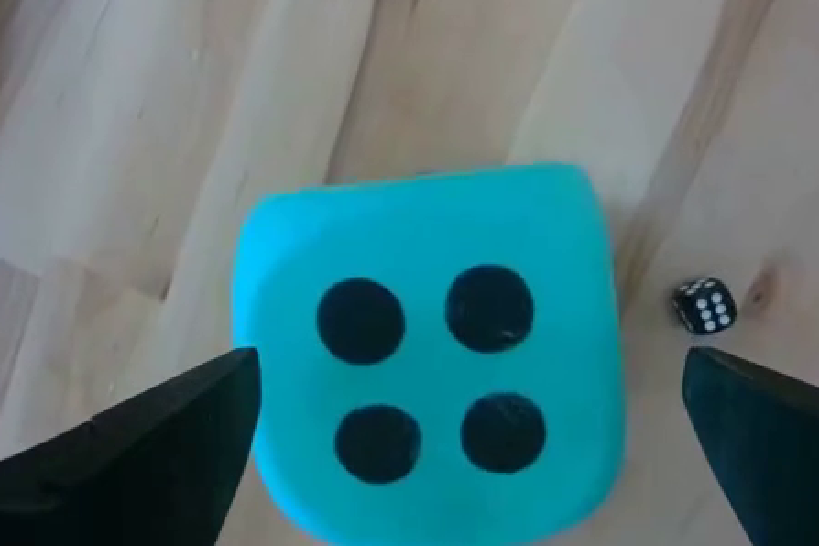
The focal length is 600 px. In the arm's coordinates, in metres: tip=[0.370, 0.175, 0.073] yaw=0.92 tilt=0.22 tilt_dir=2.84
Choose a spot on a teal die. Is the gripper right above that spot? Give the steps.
Teal die: pixel (435, 371)
Spot straight below the gripper: (475, 359)
Offset right in the image ~ -0.007 m
Offset up in the image ~ -0.003 m
Image right, in the arm's axes = (cos(yaw), sin(yaw)) = (cos(0.92), sin(0.92)) = (0.606, 0.796)
Image up, in the arm's axes = (-sin(yaw), cos(yaw)) = (-0.796, 0.606)
Move = offset right * image right + offset up * image up = -0.007 * (0.606, 0.796) + (-0.003) * (-0.796, 0.606) = (-0.002, -0.007) m
Goal = tip + move = (0.370, 0.175) + (-0.002, -0.007) = (0.368, 0.168) m
Length of the move = sqrt((-0.002)**2 + (-0.007)**2) = 0.007 m
Lined up (within 0.02 m)? 0.007 < 0.02, so yes
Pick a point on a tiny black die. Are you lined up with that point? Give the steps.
Tiny black die: pixel (704, 308)
Spot straight below the gripper: (475, 359)
Offset right in the image ~ 0.069 m
Offset up in the image ~ -0.004 m
Image right, in the arm's axes = (cos(yaw), sin(yaw)) = (cos(0.92), sin(0.92)) = (0.606, 0.796)
Image up, in the arm's axes = (-sin(yaw), cos(yaw)) = (-0.796, 0.606)
Move = offset right * image right + offset up * image up = 0.069 * (0.606, 0.796) + (-0.004) * (-0.796, 0.606) = (0.045, 0.053) m
Goal = tip + move = (0.370, 0.175) + (0.045, 0.053) = (0.415, 0.228) m
Length of the move = sqrt(0.045**2 + 0.053**2) = 0.070 m
Lined up (within 0.02 m)? 0.070 >= 0.02, so no
